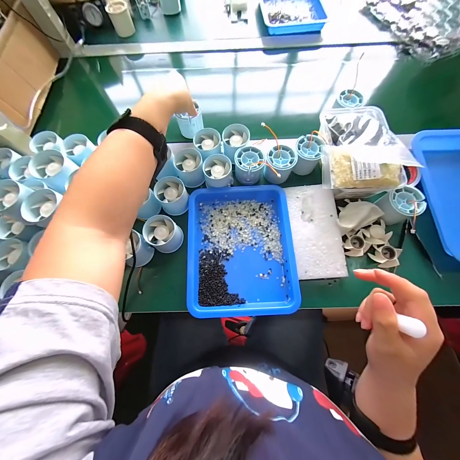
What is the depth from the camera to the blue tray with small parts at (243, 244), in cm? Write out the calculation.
Opposite edges: (243, 186), (243, 316)
Physical size across the line of sight ≈ 22.5 cm
Apparent size = 316 − 186 = 130 px
Focal length ≈ 200 px
Depth = focal length × physical size ÷ apparent size = 200 × 22.5 ÷ 130 = 34.6 cm
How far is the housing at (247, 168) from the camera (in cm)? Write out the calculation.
Opposite edges: (249, 146), (249, 185)
Physical size across the line of sight ≈ 7.4 cm
Apparent size = 185 − 146 = 39 px
Depth = focal length × physical size ÷ apparent size = 200 × 7.4 ÷ 39 = 37.9 cm
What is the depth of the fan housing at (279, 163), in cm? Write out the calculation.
Opposite edges: (288, 146), (268, 182)
Physical size across the line of sight ≈ 7.8 cm
Apparent size = √((288 − 268)² + (182 − 146)²) = 41 px
Depth = focal length × physical size ÷ apparent size = 200 × 7.8 ÷ 41 = 38.0 cm
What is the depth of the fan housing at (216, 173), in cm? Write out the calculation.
Opposite edges: (218, 154), (218, 187)
Physical size across the line of sight ≈ 6.3 cm
Apparent size = 187 − 154 = 33 px
Depth = focal length × physical size ÷ apparent size = 200 × 6.3 ÷ 33 = 38.2 cm
